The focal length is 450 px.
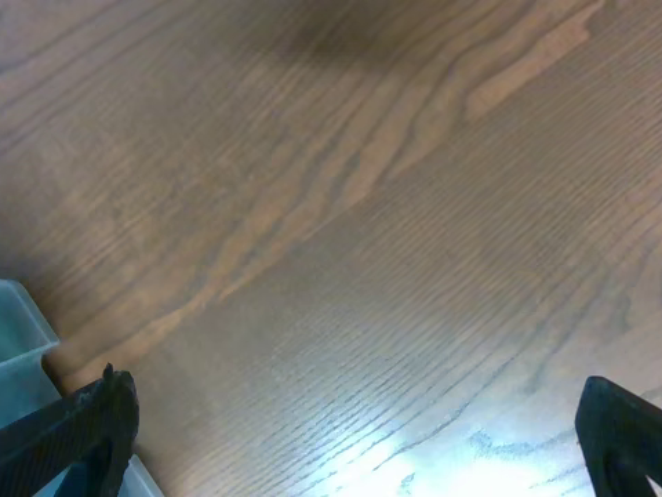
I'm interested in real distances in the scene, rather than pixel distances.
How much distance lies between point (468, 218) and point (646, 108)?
14.1cm

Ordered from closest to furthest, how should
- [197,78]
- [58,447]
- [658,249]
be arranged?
[58,447], [658,249], [197,78]

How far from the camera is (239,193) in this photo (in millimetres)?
332

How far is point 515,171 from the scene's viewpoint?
303 millimetres

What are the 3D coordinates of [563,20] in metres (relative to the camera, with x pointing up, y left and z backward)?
(0.158, -0.161, -0.297)

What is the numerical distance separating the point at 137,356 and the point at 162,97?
19.5cm

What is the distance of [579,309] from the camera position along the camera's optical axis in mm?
297

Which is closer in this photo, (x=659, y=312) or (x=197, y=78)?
(x=659, y=312)

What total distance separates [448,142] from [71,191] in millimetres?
286

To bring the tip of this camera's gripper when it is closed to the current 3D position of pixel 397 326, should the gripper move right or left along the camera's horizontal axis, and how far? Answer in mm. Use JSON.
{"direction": "right", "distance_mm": 43}

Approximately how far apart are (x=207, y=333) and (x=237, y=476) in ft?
0.355

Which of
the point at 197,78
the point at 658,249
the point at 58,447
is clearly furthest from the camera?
the point at 197,78

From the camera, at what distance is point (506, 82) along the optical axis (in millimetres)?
303

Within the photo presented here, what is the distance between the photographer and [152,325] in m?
0.342

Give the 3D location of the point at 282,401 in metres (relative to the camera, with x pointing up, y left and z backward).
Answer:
(-0.111, 0.035, -0.328)

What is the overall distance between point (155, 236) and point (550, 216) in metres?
0.286

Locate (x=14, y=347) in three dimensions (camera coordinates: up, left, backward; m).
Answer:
(-0.068, 0.218, -0.320)

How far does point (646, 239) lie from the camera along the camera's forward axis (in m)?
0.290

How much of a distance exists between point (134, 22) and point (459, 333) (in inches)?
13.09

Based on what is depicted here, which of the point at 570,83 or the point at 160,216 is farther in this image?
the point at 160,216

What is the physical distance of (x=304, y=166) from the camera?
12.77 inches

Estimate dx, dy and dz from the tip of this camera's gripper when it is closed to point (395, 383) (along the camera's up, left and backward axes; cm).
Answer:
(-6.1, -4.1, -22.1)

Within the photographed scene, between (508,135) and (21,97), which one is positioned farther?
(21,97)

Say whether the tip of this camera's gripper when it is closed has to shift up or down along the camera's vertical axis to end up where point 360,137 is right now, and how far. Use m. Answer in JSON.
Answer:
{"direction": "up", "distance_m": 0.114}

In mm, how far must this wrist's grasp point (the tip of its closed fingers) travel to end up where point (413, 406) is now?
239

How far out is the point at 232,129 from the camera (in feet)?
1.090

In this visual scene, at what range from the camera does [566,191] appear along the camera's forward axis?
11.72 inches
